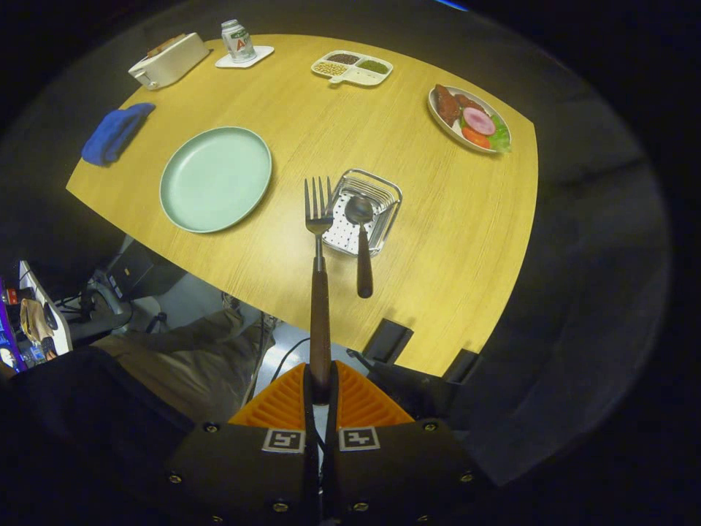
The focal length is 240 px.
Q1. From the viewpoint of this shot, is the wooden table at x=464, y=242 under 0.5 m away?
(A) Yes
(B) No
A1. A

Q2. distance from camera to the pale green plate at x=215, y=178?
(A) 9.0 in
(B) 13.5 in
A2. B

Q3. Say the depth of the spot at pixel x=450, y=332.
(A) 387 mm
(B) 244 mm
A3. A

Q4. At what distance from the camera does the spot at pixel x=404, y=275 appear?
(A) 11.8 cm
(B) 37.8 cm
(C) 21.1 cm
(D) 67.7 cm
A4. B

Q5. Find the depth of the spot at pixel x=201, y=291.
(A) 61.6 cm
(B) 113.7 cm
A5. B

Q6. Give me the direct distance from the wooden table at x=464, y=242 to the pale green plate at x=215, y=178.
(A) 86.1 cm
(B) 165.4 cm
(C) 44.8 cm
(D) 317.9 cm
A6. C

